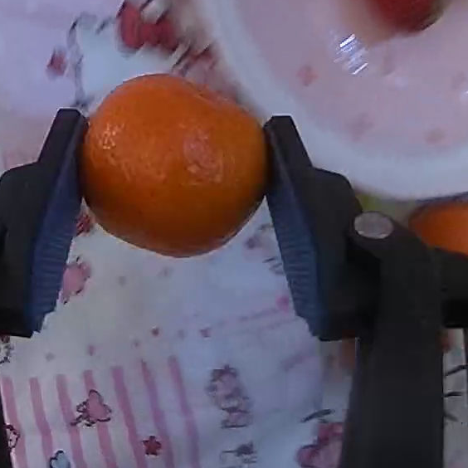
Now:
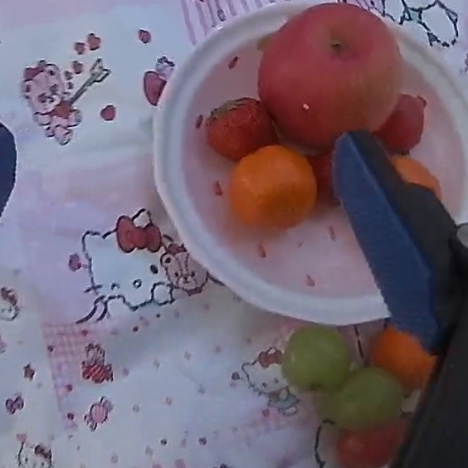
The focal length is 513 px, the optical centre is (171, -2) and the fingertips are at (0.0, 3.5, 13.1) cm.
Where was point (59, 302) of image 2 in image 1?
[30, 120]
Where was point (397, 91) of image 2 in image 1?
out of view
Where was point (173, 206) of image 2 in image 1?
out of view
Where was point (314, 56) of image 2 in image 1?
out of view
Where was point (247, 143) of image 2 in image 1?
out of view
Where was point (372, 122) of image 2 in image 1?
out of view
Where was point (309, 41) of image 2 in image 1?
out of view
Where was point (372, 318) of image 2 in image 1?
[440, 193]
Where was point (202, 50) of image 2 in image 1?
out of view
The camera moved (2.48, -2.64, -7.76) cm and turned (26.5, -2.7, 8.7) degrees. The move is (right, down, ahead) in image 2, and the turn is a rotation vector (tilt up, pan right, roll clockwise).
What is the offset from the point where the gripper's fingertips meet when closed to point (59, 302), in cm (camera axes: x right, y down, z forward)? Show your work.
Match in image 1: (30, 120)
Lens distortion: too large to triangulate
Depth by eye ≈ 20.6 cm
Right of the camera ≈ -5.3 cm
Down from the camera ≈ 14.3 cm
From the fingertips = (right, down, depth) - fingertips = (-5.3, 14.3, 20.6) - (0.0, 3.5, 13.1) = (-5.3, 10.8, 7.5) cm
If I closed now, would that point be between the fingertips? no
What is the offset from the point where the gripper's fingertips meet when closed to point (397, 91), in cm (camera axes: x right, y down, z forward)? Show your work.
Match in image 1: out of view, so can't triangulate
Depth by eye ≈ 25.0 cm
Right of the camera ≈ 12.0 cm
Down from the camera ≈ 5.0 cm
From the fingertips = (right, down, depth) - fingertips = (12.0, 5.0, 25.0) - (0.0, 3.5, 13.1) = (12.0, 1.5, 11.9) cm
If I closed now, would that point be between the fingertips? no
